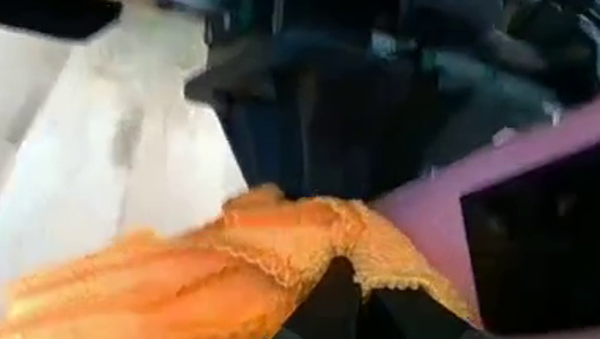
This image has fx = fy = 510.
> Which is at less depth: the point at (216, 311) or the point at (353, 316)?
It's the point at (353, 316).
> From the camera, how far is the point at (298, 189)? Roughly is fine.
Close to 12cm.
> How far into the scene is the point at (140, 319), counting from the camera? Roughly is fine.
11cm.
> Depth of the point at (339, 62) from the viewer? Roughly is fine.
It's about 12cm away.
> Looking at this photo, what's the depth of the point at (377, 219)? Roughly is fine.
Approximately 11cm.
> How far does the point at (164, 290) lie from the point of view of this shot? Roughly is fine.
I'd estimate 12cm.
